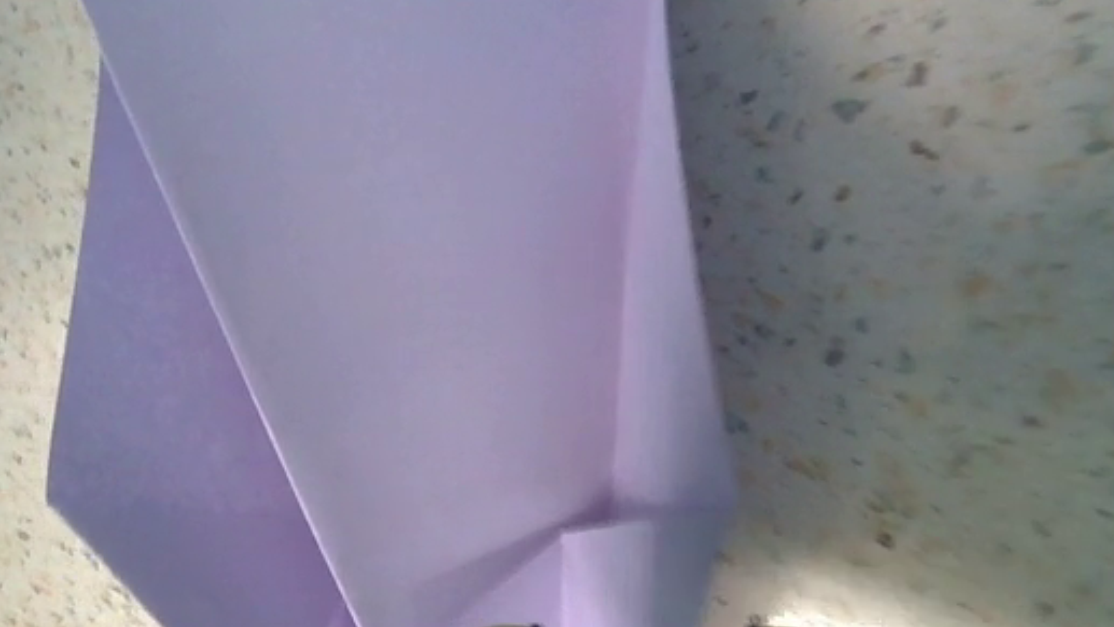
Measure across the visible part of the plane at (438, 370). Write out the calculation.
Real size ≈ 10.4 cm
Opposite edges: (56, 412), (707, 341)
Size in pixels = √((707 − 56)² + (412 − 341)²) = 655 px
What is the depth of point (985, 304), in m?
0.112
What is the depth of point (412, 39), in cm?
11.2
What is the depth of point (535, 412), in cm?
13.0
